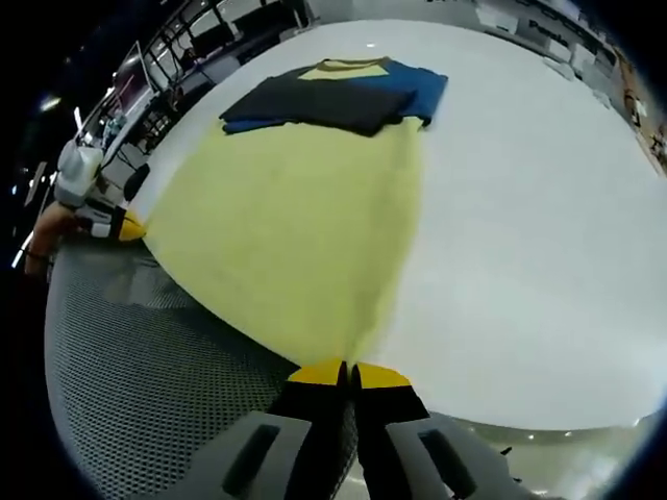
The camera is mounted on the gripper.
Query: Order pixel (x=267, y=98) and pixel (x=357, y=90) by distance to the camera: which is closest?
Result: pixel (x=357, y=90)
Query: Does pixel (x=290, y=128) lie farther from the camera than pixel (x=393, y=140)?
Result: yes
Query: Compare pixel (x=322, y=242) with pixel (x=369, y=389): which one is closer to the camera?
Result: pixel (x=369, y=389)
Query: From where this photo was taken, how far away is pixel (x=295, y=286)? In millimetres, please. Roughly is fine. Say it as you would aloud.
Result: one hundred forty-eight millimetres
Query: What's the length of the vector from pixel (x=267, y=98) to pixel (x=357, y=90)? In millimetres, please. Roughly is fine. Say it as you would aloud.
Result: one hundred forty-nine millimetres
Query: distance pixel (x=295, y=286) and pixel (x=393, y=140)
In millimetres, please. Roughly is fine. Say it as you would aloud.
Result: one hundred fifty-seven millimetres
